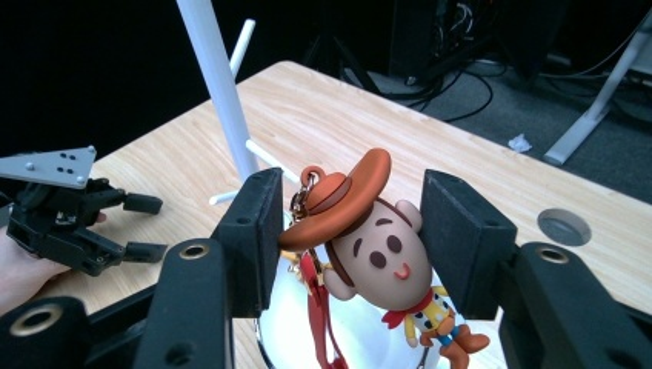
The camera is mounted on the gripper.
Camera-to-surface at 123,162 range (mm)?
496mm.
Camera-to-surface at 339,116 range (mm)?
522mm.
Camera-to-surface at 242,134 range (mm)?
268mm.
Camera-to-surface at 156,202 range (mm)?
407mm.
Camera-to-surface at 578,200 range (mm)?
371mm.
